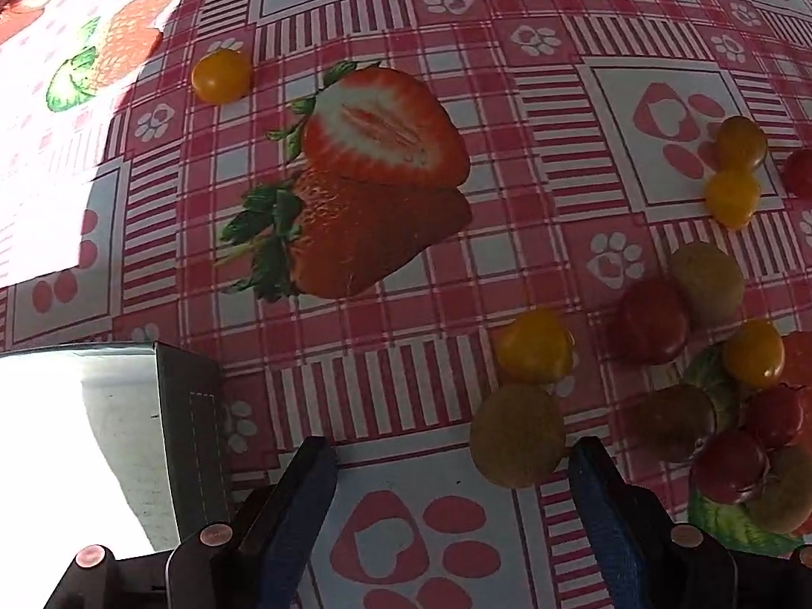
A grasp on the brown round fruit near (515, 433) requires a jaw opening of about 24 mm.
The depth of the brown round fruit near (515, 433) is 108 mm.
